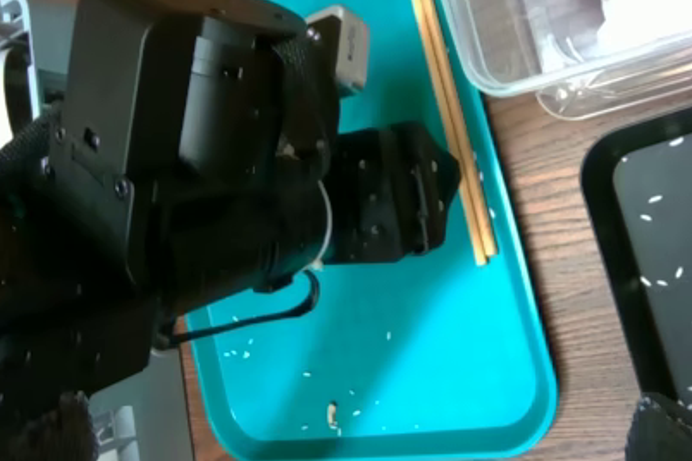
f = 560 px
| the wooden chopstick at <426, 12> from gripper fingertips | 32 cm |
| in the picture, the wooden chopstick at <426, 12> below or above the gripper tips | above |
